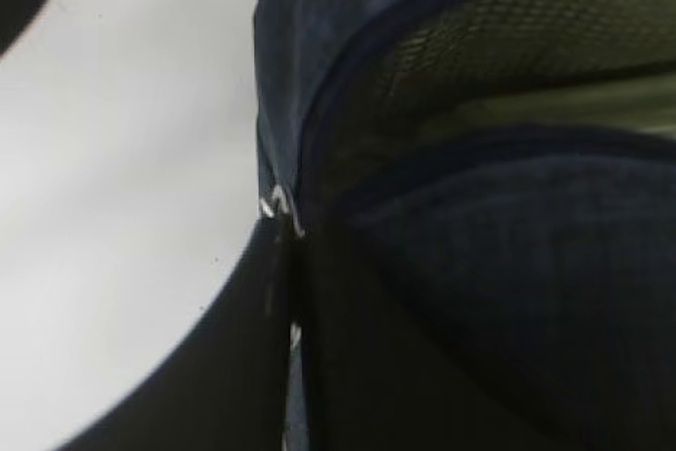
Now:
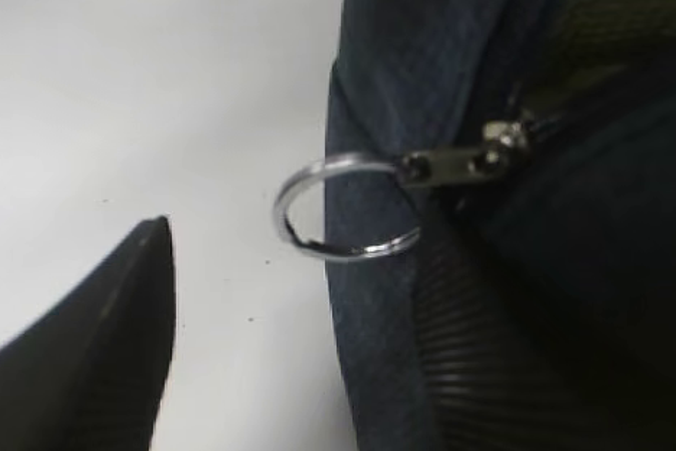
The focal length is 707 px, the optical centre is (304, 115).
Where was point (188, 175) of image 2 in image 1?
[150, 176]
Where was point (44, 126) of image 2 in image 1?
[24, 133]
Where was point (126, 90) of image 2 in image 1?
[96, 101]
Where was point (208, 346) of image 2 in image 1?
[166, 321]
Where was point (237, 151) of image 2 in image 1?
[193, 155]
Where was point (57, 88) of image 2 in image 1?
[35, 100]
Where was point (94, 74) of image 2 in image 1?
[68, 87]
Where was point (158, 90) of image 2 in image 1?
[124, 101]
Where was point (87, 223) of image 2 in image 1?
[63, 218]
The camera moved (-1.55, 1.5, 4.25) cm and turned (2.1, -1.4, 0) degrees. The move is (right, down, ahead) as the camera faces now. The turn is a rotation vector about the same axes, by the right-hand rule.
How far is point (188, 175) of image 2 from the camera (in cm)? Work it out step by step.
Match in image 1: (150, 176)
Lens distortion: small
With the camera's turn undone = (150, 176) rotated by (-2.1, 1.4, 0) degrees = (167, 202)
Shift in y = 202 - 175 = 27 px
Pixels from centre = 202 - 115 = 87 px
Depth = (focal length * move down - pixels from centre * move ahead) / shift = (707 * 1.5 - 87 * 4.25) / 27 = (1060.5 - 369.75) / 27 = 690.75 / 27 = 25.6 cm
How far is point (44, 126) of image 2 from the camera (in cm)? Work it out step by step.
Match in image 1: (24, 133)
Lens distortion: small
With the camera's turn undone = (24, 133) rotated by (-2.1, 1.4, 0) degrees = (43, 159)
Shift in y = 159 - 126 = 33 px
Pixels from centre = 159 - 115 = 44 px
Depth = (focal length * move down - pixels from centre * move ahead) / shift = (707 * 1.5 - 44 * 4.25) / 33 = (1060.5 - 187) / 33 = 873.5 / 33 = 26.5 cm
